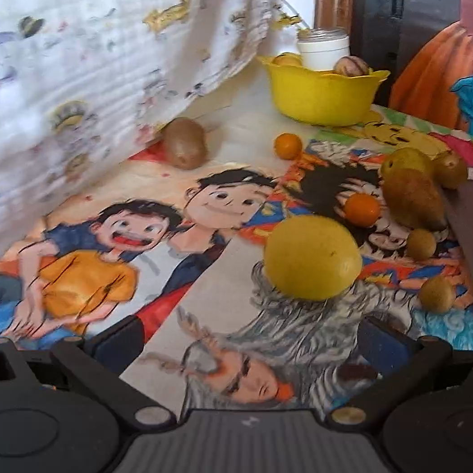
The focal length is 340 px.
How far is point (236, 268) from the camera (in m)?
0.23
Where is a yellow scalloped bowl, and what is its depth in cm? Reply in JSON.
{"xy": [327, 98], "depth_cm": 45.2}
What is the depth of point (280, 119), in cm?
52.3
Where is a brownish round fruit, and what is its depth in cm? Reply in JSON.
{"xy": [449, 165], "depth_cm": 34.9}
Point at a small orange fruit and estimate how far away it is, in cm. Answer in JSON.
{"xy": [361, 208], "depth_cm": 28.3}
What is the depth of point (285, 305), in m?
0.21
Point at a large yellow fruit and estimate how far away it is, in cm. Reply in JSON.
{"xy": [311, 257], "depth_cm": 19.0}
